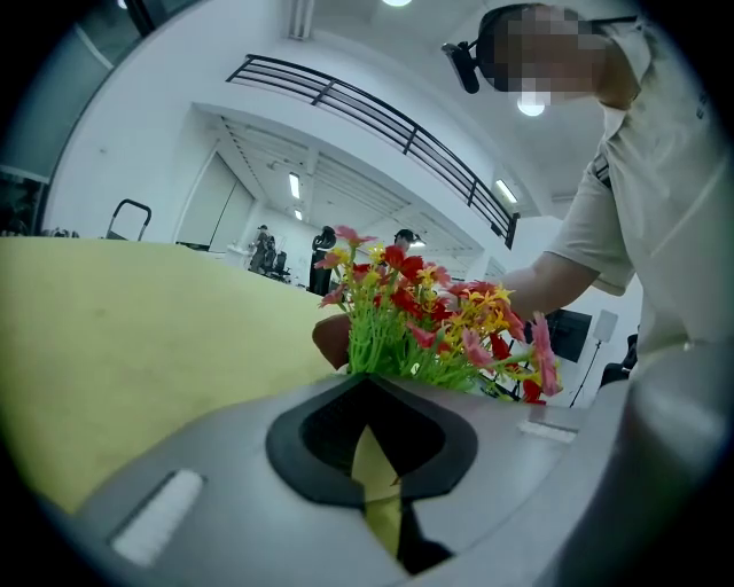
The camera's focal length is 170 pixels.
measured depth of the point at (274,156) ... 2.8 m.
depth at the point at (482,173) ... 3.0 m.
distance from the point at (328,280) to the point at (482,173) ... 4.2 m.
